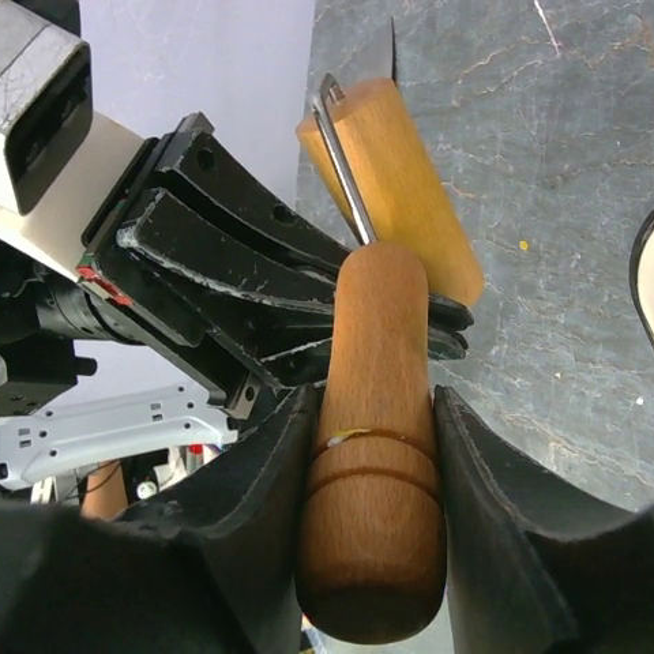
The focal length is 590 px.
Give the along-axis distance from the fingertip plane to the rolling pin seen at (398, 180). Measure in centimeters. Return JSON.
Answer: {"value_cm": 9}
